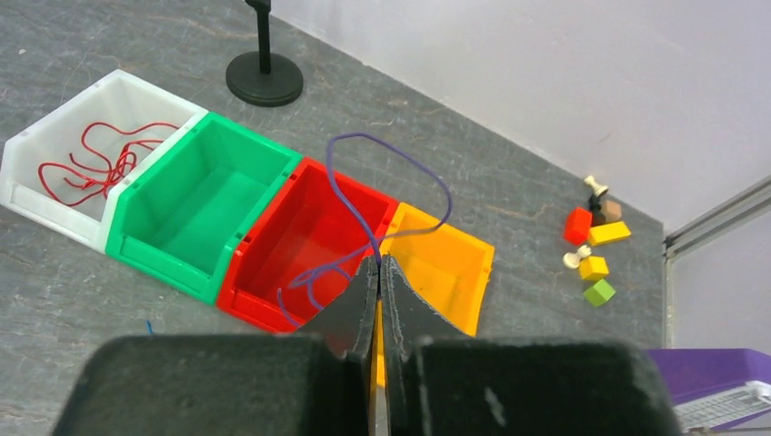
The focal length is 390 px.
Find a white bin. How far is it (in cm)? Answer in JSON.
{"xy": [124, 102], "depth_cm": 46.3}
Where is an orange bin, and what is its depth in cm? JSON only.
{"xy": [445, 258], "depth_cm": 47.7}
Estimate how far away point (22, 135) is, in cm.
37.7
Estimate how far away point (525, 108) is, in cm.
63.8
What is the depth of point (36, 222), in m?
0.413
